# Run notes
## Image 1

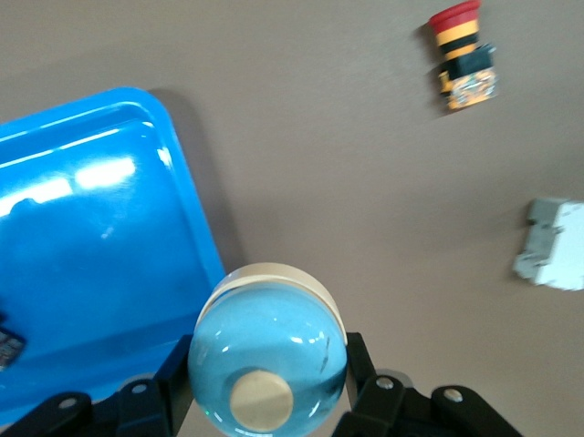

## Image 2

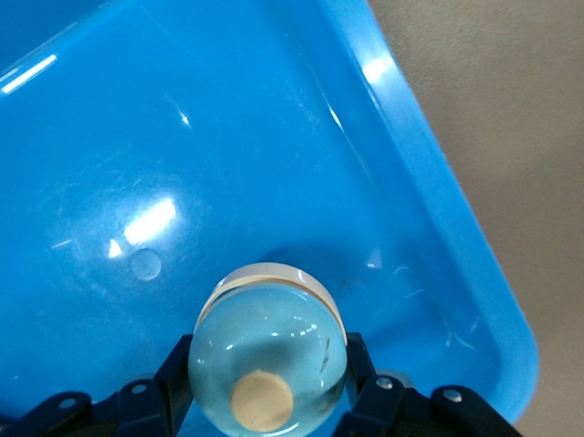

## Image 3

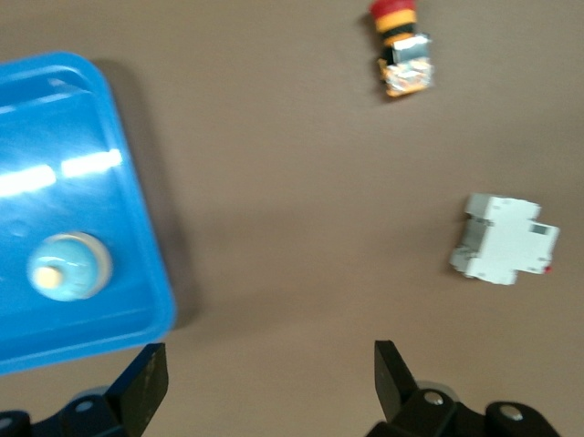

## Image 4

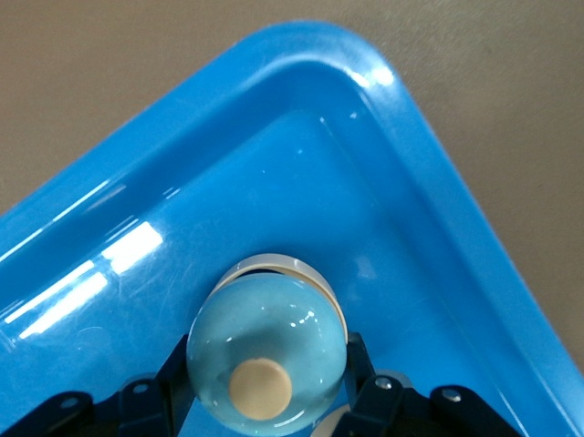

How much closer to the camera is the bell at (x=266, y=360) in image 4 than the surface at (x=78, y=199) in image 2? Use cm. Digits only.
6.3
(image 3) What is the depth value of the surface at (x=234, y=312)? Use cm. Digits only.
36.0
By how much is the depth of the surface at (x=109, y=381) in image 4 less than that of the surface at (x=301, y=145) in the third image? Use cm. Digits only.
16.5
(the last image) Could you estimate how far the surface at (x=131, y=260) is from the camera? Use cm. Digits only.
15.5
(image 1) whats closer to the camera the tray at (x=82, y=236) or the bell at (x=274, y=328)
bell
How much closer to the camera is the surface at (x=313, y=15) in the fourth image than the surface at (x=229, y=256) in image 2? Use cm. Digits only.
2.9
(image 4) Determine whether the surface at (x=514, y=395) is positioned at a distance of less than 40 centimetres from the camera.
Yes
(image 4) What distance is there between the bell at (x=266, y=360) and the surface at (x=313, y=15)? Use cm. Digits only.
13.4
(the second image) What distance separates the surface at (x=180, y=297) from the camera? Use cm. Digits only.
17.8
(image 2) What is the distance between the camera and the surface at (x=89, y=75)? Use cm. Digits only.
16.2
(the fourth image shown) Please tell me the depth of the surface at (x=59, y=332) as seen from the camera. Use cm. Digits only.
15.9
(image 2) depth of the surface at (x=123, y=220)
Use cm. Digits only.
17.3
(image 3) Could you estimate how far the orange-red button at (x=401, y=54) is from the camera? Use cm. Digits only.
28.6
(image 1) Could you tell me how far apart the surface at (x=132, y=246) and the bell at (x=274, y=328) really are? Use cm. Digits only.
26.8
